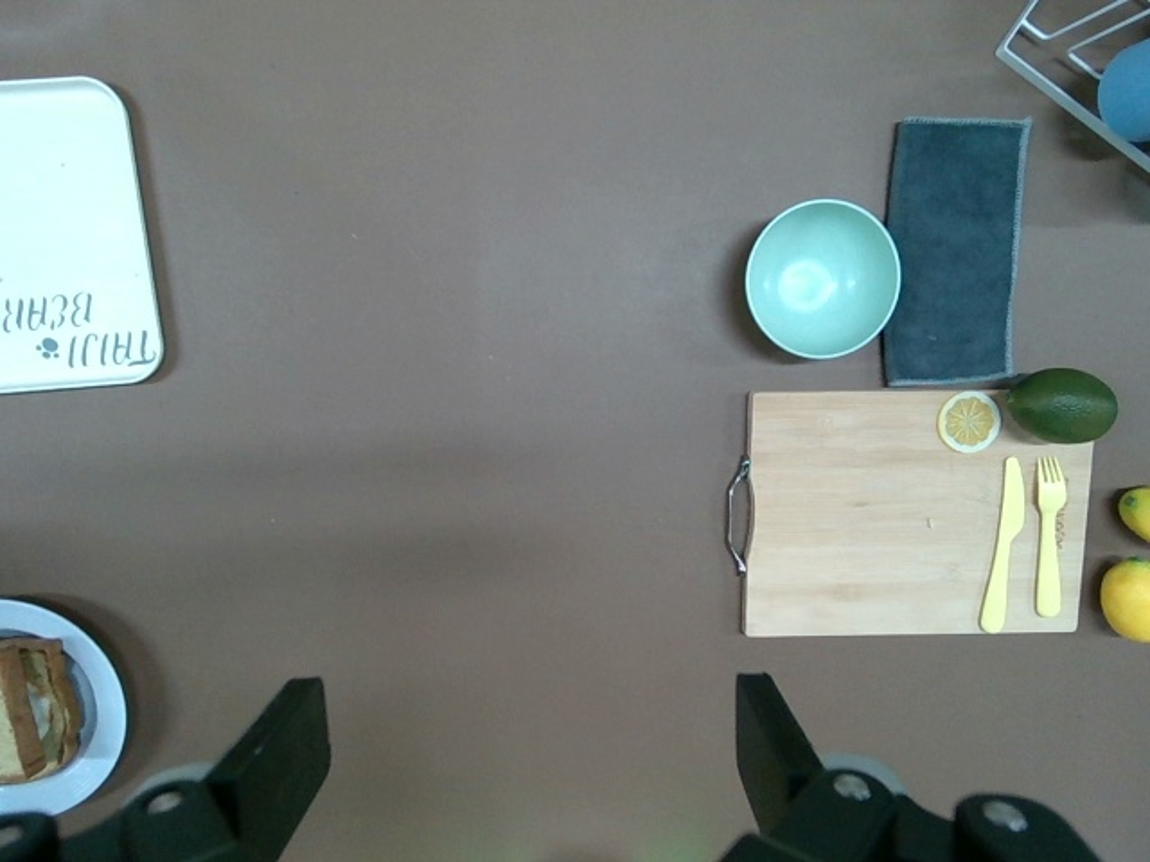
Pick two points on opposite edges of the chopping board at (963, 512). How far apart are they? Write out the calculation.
Actual size ≈ 32.6 cm
Opposite edges: (750, 512), (1086, 512)
Size in pixels = 1086 − 750 = 336 px
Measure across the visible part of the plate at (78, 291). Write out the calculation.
Actual size ≈ 26.8 cm
Opposite edges: (81, 78), (81, 385)
Size in pixels = 385 − 78 = 307 px
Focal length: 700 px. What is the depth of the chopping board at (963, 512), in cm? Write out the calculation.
Depth = focal length × actual size / size in pixels = 700 × 32.6 / 336 = 67.9 cm
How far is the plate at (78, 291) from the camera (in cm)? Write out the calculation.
Depth = focal length × actual size / size in pixels = 700 × 26.8 / 307 = 61.1 cm
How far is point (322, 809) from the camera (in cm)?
69.8
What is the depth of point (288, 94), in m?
0.61
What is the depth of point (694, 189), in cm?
62.4
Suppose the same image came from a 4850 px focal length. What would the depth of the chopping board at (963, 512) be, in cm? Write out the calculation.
Depth = focal length × actual size / size in pixels = 4850 × 32.6 / 336 = 470.6 cm
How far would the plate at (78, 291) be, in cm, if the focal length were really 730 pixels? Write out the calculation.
Depth = focal length × actual size / size in pixels = 730 × 26.8 / 307 = 63.7 cm
